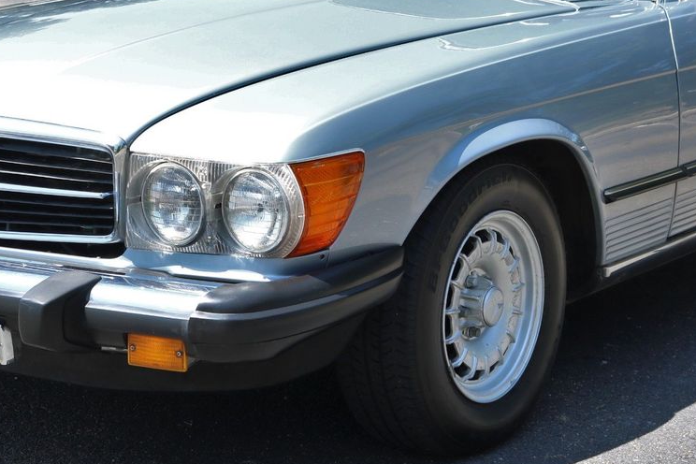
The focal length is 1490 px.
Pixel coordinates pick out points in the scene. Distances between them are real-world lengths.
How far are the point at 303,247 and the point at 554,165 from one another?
1.03 metres

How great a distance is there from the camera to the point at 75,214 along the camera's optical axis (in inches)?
130

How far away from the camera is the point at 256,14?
406 cm

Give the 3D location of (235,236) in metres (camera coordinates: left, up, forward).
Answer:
(0.24, -0.01, 3.18)

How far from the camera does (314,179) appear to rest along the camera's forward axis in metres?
3.15

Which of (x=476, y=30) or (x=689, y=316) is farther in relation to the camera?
(x=689, y=316)

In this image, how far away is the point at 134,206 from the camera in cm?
322

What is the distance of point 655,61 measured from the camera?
4.15 m

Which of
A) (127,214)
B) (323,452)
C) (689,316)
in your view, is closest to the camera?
(127,214)

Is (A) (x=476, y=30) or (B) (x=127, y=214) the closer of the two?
(B) (x=127, y=214)

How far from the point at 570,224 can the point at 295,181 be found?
4.02ft

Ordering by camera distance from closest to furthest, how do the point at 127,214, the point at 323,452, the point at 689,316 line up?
the point at 127,214, the point at 323,452, the point at 689,316

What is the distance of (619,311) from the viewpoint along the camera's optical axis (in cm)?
511

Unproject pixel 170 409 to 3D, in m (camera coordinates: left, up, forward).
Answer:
(0.49, -0.49, 4.13)

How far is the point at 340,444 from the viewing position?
3872 mm

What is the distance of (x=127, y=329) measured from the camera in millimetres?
3111

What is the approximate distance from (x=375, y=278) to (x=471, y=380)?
67 centimetres

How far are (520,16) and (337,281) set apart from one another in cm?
126

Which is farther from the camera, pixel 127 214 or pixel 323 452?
pixel 323 452

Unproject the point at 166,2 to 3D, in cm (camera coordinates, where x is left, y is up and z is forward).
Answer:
(53, 68, 435)

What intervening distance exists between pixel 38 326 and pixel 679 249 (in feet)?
7.08

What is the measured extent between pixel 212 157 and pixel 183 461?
98 centimetres

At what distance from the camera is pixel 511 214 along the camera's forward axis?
374cm
